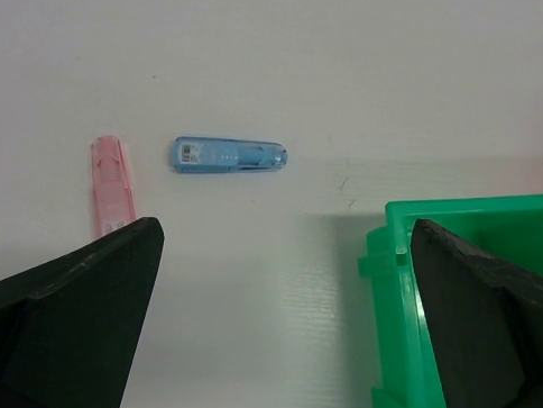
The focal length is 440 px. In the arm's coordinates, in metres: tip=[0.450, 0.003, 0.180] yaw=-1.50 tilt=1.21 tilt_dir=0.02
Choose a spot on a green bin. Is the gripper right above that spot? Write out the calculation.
Green bin: pixel (521, 229)
Where the gripper would land: (258, 279)
Error right in the picture ≈ 0.180 m
Error up in the picture ≈ 0.030 m
Picture right, in the arm's axes = (cos(yaw), sin(yaw)) = (cos(-1.50), sin(-1.50)) = (0.071, -0.997)
Picture up, in the arm's axes = (-sin(yaw), cos(yaw)) = (0.997, 0.071)
Move = error right × picture right + error up × picture up = 0.180 × (0.071, -0.997) + 0.030 × (0.997, 0.071) = (0.043, -0.177) m
New position = tip + move = (0.450, 0.003) + (0.043, -0.177) = (0.493, -0.174) m
Length of the move = √(0.043² + (-0.177)²) = 0.182 m
Lined up (within 0.02 m)? 0.182 ≥ 0.02, so no
